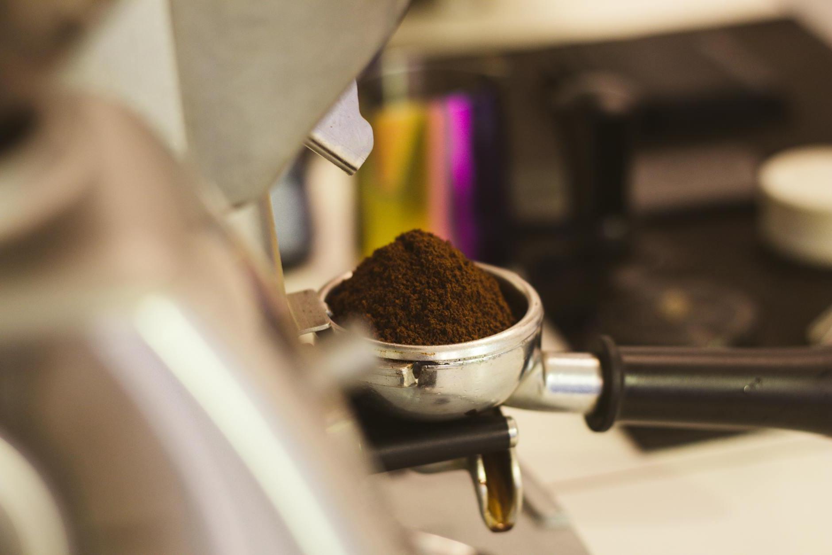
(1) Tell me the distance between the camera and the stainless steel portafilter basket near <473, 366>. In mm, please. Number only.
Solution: 394
